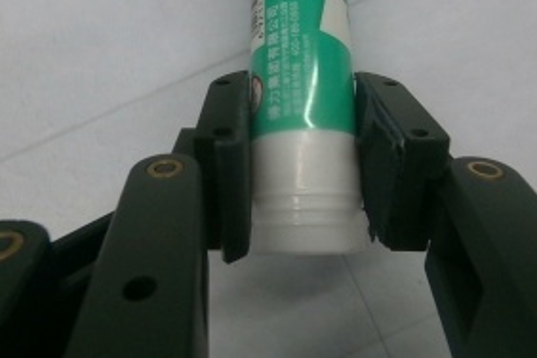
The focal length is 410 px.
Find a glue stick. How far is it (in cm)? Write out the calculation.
Location: (309, 219)
Edges: (252, 86), (353, 85)
Size in pixels = sqrt((353 - 252)**2 + (86 - 85)**2) = 101 px
Physical size ~ 2.1 cm
Distance from the camera = focal length * physical size / size in pixels = 410 * 2.1 / 101 = 8.5 cm
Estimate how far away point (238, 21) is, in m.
0.134
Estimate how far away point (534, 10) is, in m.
0.127
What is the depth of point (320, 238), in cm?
7.9
